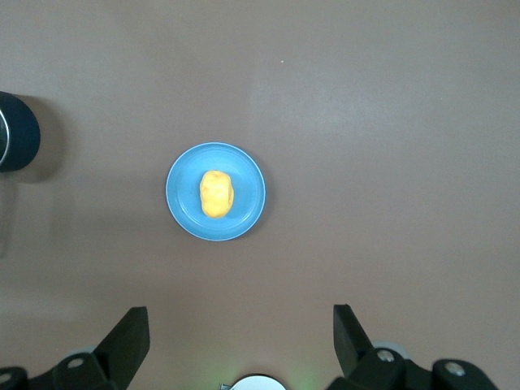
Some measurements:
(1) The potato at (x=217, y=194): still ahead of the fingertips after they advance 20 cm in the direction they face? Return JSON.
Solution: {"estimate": true}
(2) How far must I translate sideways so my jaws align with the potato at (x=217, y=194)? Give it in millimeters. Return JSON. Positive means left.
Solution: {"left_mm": 69}
